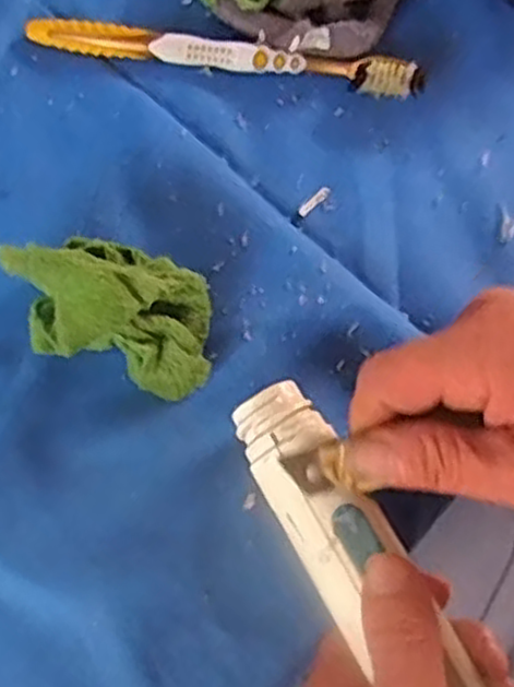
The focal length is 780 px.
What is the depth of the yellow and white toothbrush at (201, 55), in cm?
36.5
